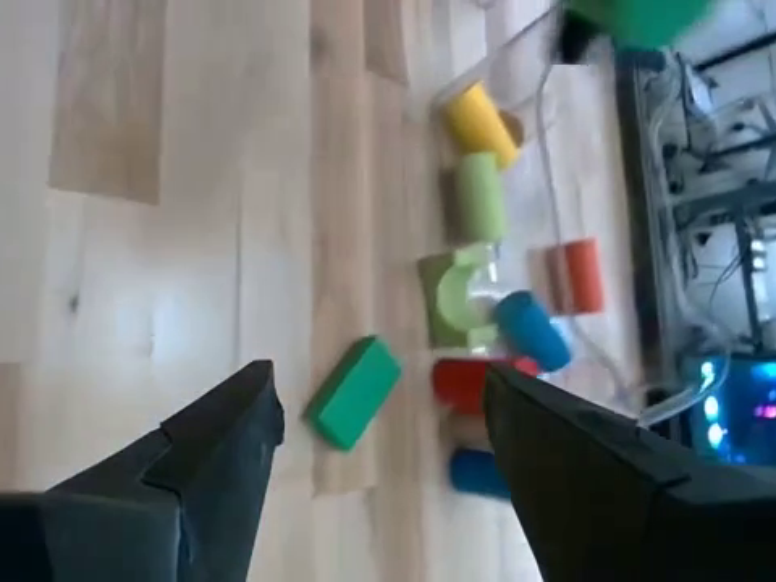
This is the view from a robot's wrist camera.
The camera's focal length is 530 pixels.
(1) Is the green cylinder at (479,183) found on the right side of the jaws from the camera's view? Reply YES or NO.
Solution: YES
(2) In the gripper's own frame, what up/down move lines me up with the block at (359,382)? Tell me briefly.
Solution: It's 9.1 centimetres down in the gripper's frame.
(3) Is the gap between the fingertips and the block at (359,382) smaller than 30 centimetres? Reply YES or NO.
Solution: YES
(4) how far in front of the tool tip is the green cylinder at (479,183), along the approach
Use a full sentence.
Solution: Looking down the gripper's axis, the fingertips are behind the green cylinder at (479,183) by 26.4 centimetres.
